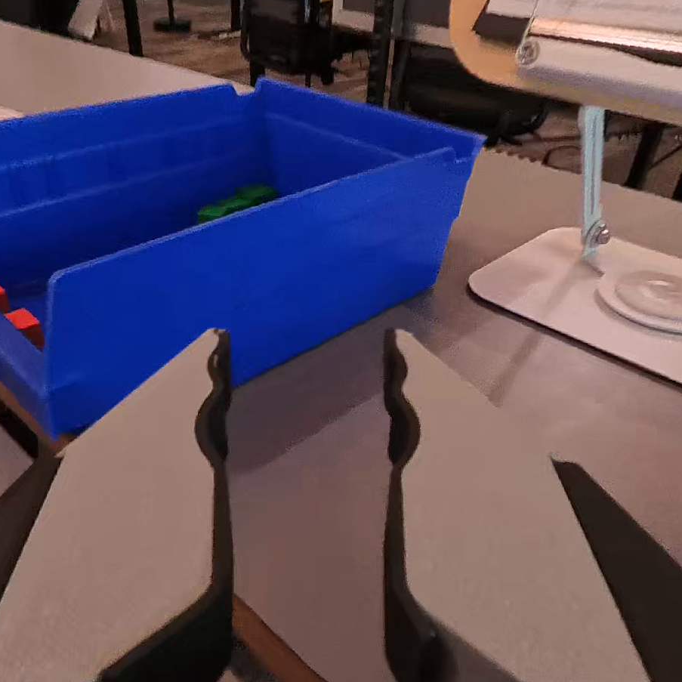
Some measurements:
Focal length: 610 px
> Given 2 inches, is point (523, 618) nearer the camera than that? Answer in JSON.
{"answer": false}
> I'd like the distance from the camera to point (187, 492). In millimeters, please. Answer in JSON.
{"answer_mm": 85}
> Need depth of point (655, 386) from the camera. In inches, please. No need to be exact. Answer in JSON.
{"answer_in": 14}
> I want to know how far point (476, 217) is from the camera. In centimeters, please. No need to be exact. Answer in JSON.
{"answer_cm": 56}
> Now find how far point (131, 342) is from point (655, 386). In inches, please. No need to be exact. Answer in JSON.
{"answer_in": 11}
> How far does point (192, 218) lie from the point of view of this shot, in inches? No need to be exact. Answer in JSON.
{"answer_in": 19}
